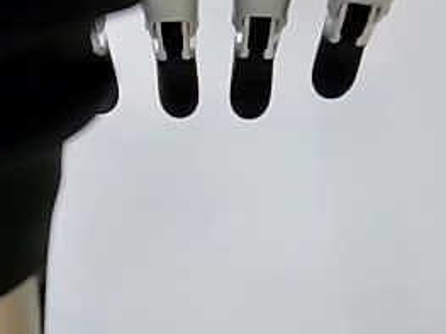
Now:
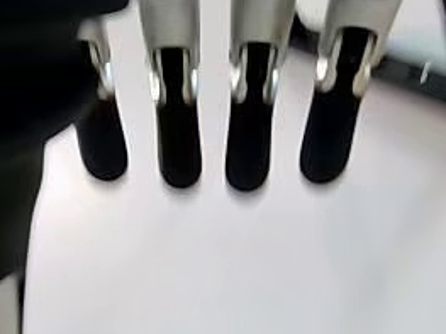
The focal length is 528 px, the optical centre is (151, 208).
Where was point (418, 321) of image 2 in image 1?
out of view
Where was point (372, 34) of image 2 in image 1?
on the gripper
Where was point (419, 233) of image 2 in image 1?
out of view
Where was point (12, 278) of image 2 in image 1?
on the gripper
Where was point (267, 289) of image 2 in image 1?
out of view
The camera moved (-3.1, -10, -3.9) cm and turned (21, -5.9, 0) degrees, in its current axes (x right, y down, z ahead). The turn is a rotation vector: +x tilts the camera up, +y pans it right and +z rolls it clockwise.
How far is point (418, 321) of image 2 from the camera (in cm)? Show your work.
In image 1: out of view, so can't triangulate
Depth ≈ 37.2 cm
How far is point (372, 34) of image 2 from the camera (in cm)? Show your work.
In image 1: it moves with the camera, so can't triangulate
Depth ≈ 13.0 cm
